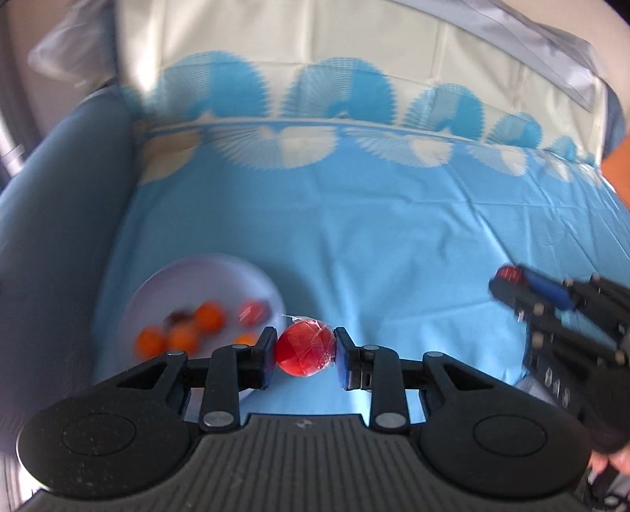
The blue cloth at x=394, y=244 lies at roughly 44 centimeters from the camera.
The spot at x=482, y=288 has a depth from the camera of 40 centimeters.
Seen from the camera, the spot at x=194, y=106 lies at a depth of 53 centimeters.
